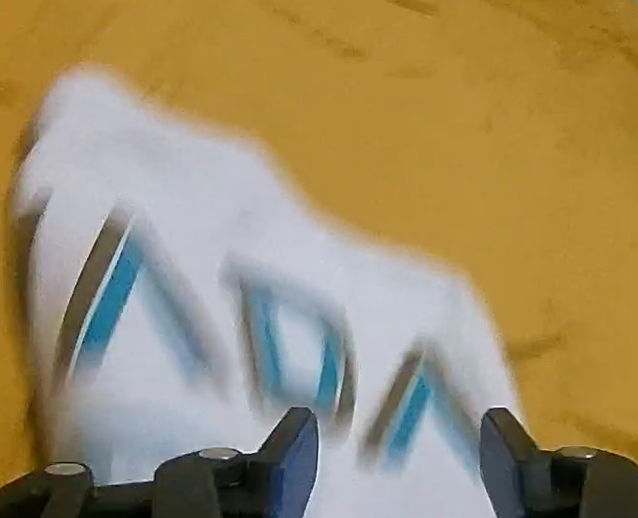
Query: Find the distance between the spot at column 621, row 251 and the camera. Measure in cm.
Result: 78.9cm.
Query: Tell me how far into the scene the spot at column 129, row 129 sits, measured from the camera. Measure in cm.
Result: 33.4cm.
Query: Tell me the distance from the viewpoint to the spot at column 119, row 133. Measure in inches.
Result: 13.0in.
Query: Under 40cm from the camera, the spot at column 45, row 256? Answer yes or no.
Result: Yes.
